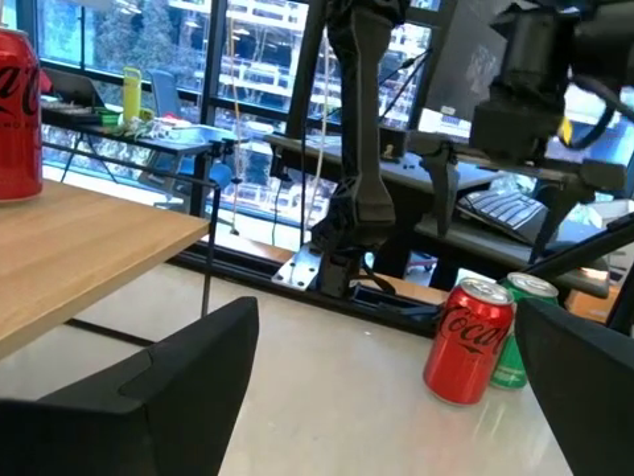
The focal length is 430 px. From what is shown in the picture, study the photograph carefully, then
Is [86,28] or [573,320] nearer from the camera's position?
[573,320]

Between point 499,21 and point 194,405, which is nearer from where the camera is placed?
point 194,405

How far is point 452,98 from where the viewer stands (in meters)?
0.790

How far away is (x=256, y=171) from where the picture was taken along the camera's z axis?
2.824 metres

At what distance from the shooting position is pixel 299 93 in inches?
39.80

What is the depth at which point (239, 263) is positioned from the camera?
64.0 cm

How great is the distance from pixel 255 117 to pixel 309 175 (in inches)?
99.64

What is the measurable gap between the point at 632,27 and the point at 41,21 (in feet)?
13.060

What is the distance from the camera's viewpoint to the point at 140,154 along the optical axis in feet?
7.683

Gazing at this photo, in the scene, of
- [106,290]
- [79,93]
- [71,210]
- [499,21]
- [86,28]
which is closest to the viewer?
[106,290]

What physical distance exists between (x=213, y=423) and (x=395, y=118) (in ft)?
2.486

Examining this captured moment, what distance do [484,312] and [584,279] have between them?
17.35 inches

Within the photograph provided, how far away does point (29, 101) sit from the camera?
0.308 m

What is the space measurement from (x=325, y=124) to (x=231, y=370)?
0.978 m

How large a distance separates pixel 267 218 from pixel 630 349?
2.871m

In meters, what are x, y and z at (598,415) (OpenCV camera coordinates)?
(0.049, 0.031, 0.072)

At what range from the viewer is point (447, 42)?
690mm

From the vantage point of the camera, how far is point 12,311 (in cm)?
20.6

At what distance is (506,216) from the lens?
0.916 m

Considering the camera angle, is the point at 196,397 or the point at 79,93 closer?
the point at 196,397

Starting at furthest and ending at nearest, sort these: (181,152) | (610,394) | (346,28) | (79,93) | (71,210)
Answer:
(79,93) → (181,152) → (346,28) → (71,210) → (610,394)

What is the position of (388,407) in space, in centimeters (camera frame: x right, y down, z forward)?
(7.1, 16.6, 41.4)

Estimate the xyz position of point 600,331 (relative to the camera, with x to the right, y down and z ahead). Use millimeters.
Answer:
(54, 18, 79)
